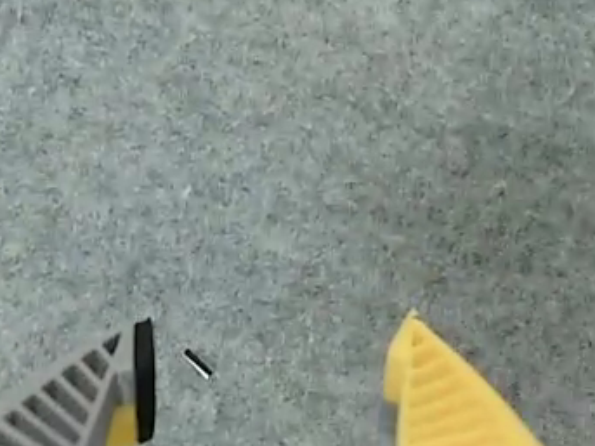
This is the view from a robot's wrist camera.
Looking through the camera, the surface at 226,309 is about 27.7 cm away.
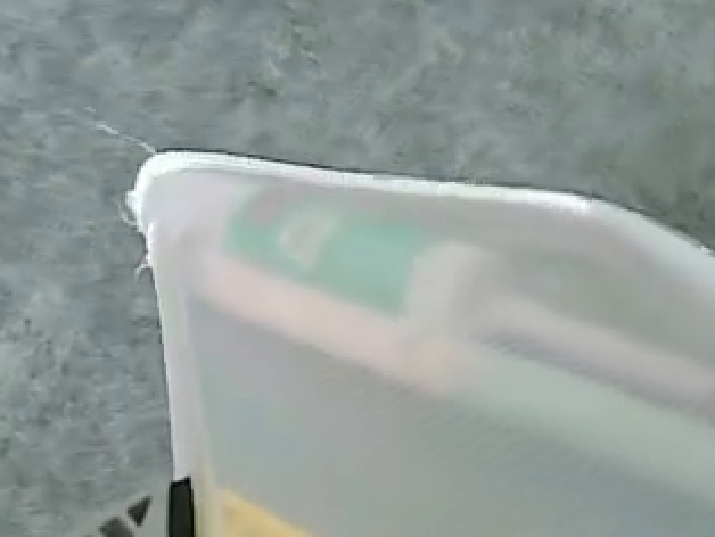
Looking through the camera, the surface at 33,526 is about 24.5 cm away.
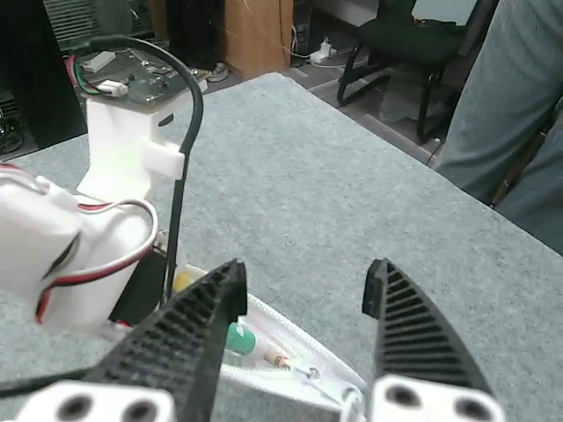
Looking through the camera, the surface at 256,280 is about 41.3 cm away.
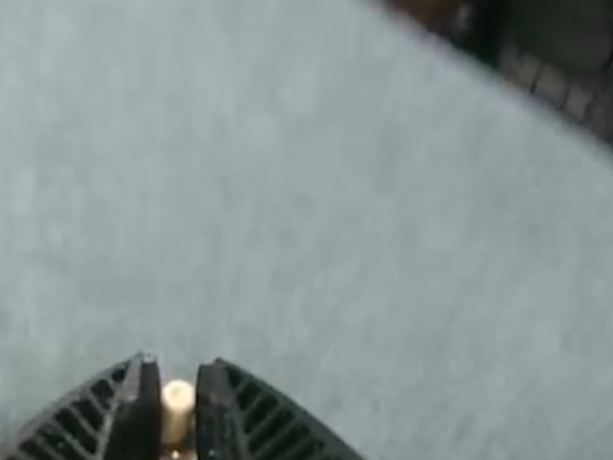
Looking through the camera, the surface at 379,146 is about 40.7 cm away.
